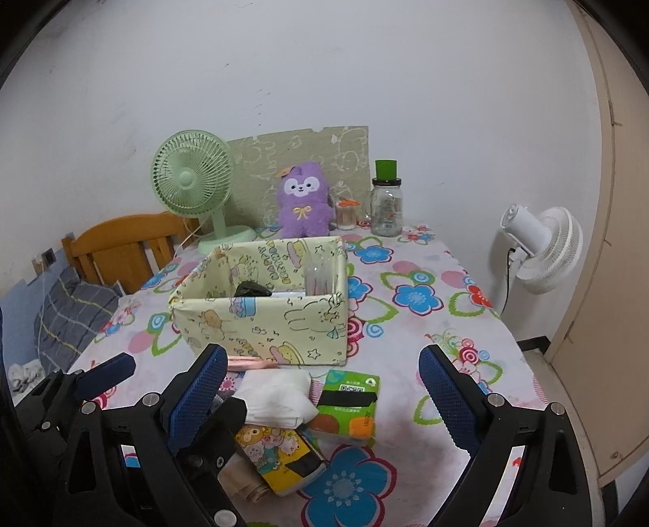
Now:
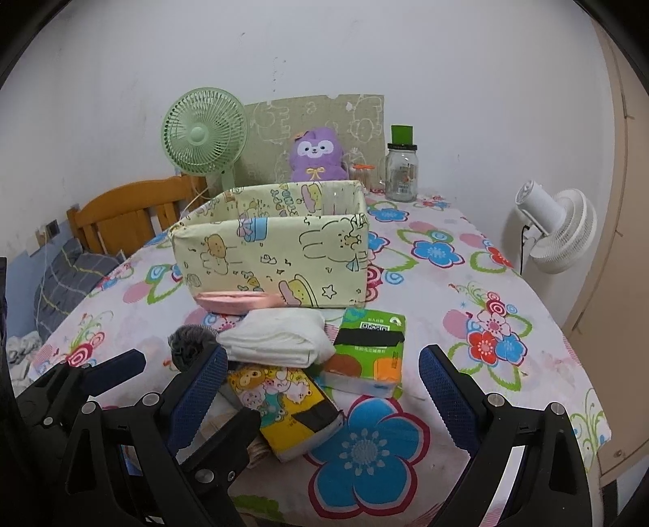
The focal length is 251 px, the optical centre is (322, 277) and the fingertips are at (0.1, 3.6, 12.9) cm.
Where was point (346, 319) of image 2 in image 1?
[328, 380]
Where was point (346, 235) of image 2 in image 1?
[325, 312]
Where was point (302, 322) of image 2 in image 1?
[290, 391]
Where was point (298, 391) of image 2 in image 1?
[289, 445]
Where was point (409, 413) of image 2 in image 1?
[380, 458]
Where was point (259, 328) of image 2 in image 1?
[255, 397]
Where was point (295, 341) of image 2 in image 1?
[284, 410]
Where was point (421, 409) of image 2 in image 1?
[391, 454]
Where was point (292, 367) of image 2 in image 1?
[283, 428]
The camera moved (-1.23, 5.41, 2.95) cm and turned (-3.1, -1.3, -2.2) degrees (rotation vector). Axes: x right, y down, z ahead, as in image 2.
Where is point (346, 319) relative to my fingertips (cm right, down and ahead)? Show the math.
Same point in image 1: (328, 380)
Lens distortion: too large to triangulate
Depth by eye ≈ 20.4 cm
Right of the camera = (x - centre x) · depth / focal length = (346 - 322) · 20.4 / 251 = 2.0 cm
Down from the camera = (y - centre y) · depth / focal length = (319 - 277) · 20.4 / 251 = 3.4 cm
From the fingertips = (right, down, depth) - fingertips = (2.0, 3.4, 20.4) - (0.1, 3.6, 12.9) = (1.9, -0.2, 7.5) cm
Between the fingers? no
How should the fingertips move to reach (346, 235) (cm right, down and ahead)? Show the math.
Same point in image 1: (325, 312)
Lens distortion: small
Without the rotation = (325, 312) rotated by (3.1, 1.3, 2.2) degrees = (330, 298)
Parallax in y = 298 - 235 = 63 px
Pixels from centre = 298 - 277 = 21 px
Depth = (focal length · move down - pixels from centre · move ahead) / parallax = (251 · 5.41 - 21 · 2.95) / 63 = (1357.91 - 61.95) / 63 = 1295.96 / 63 = 20.6 cm
Right of the camera = (x - centre x) · depth / focal length = (346 - 322) · 20.6 / 251 = 2.0 cm
Down from the camera = (y - centre y) · depth / focal length = (235 - 277) · 20.6 / 251 = -3.4 cm
From the fingertips = (right, down, depth) - fingertips = (2.0, -3.4, 20.6) - (0.1, 3.6, 12.9) = (1.9, -7.0, 7.7) cm
Between the fingers? no
